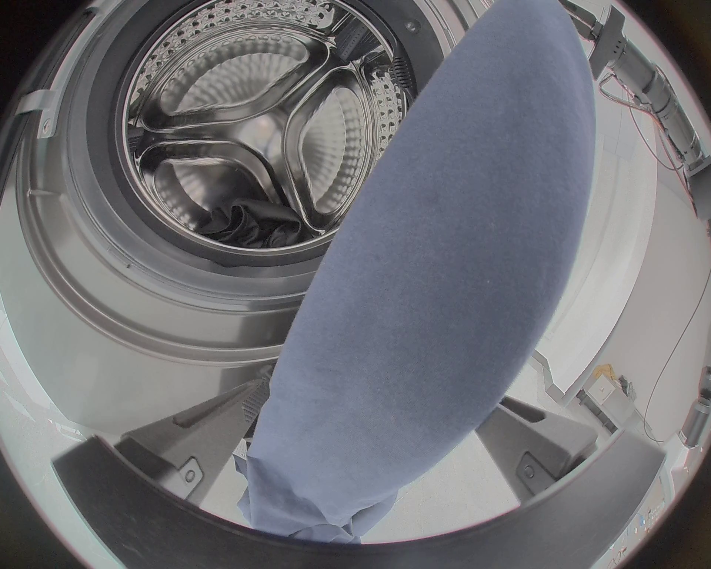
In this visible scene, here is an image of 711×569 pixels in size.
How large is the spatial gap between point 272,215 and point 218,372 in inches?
8.02

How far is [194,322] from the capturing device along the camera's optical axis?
12.8 centimetres

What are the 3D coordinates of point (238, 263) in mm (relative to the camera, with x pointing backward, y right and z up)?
(-165, -109, 18)

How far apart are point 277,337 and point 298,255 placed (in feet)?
0.290

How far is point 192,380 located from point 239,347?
7.2cm

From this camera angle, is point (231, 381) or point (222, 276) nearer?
point (222, 276)

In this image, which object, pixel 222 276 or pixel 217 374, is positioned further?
pixel 217 374

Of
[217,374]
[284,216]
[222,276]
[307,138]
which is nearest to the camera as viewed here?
[222,276]

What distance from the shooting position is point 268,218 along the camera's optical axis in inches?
9.59

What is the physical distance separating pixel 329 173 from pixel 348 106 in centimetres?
16.0

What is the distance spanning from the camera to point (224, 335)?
148 mm

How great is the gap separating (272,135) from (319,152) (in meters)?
0.107

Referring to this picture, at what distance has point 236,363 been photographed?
0.544 ft

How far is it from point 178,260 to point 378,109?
45.7 cm

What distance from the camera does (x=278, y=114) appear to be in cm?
26.9

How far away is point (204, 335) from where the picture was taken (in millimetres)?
138

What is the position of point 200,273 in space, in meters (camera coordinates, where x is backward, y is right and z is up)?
(-0.121, -0.114, 0.007)

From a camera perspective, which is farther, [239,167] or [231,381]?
[239,167]

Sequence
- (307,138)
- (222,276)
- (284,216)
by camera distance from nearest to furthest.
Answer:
(222,276)
(284,216)
(307,138)

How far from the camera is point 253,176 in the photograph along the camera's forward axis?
0.312 metres

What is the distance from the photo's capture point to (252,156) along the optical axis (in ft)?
0.953

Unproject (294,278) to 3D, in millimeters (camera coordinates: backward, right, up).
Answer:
(-160, -50, 4)

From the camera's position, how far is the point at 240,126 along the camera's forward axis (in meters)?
0.252
